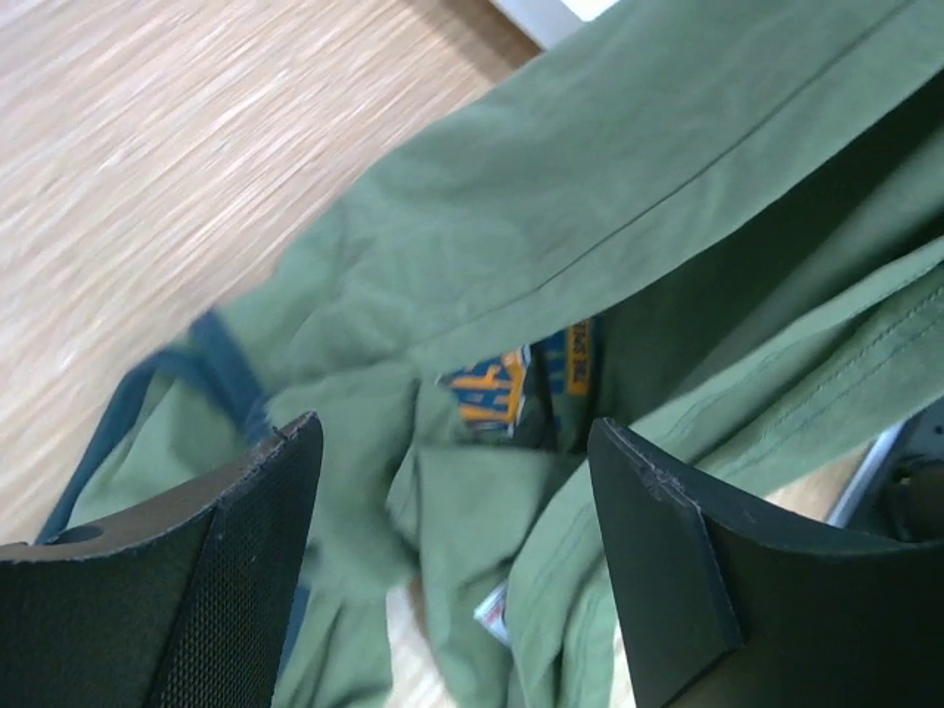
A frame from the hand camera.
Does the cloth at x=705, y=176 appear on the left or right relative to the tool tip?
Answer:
Right
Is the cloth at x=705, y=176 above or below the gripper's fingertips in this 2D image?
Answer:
Above
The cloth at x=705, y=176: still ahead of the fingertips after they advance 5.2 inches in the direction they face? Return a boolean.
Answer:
False
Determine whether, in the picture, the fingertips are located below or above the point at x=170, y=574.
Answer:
Above
